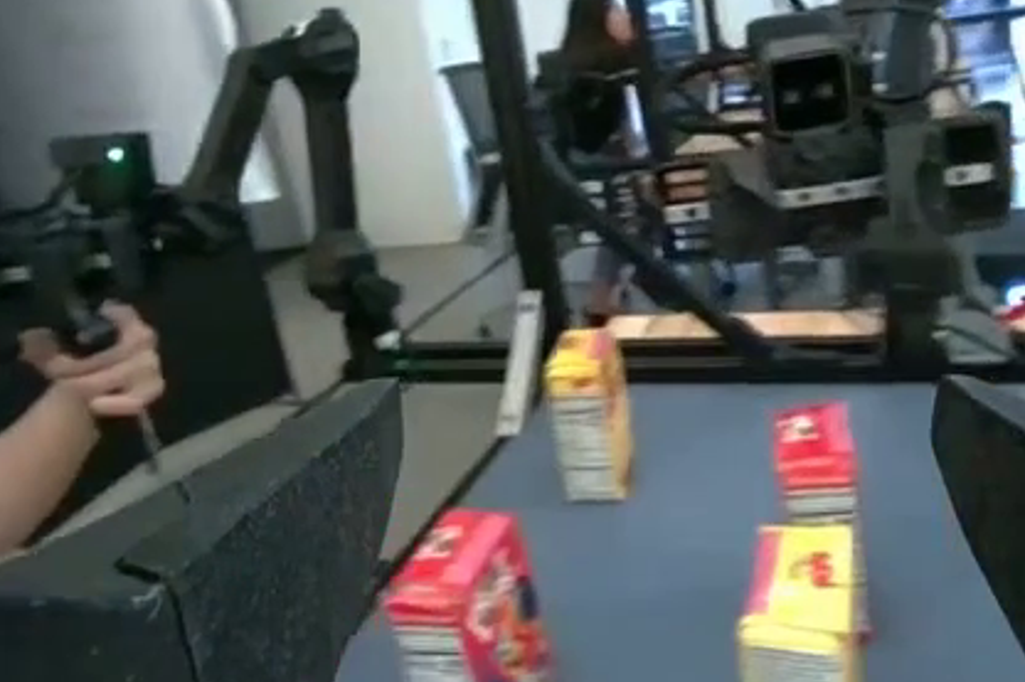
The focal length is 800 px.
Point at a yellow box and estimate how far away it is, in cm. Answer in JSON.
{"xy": [799, 619], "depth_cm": 30.7}
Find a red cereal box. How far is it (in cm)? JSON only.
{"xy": [816, 451], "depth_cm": 41.9}
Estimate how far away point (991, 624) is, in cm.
42.6
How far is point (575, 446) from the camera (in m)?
0.590
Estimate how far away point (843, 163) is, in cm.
40.9
